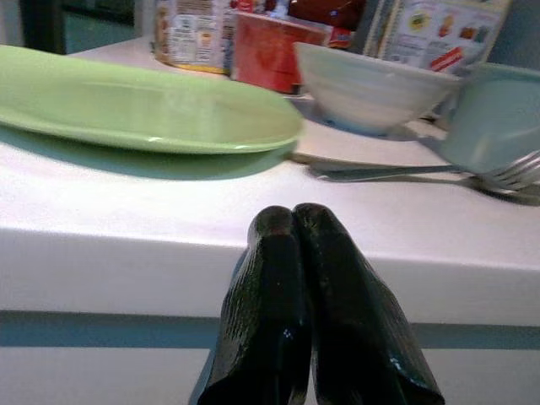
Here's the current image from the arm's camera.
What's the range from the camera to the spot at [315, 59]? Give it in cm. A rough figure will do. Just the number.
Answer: 30
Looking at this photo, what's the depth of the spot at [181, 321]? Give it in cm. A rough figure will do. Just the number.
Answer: 14
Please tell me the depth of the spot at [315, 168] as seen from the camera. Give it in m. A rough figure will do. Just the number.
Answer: 0.20
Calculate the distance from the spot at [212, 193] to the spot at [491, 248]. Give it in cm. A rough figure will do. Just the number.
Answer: 12
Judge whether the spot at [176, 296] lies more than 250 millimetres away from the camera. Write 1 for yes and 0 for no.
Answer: 0
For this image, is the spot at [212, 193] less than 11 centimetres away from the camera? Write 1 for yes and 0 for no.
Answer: 0
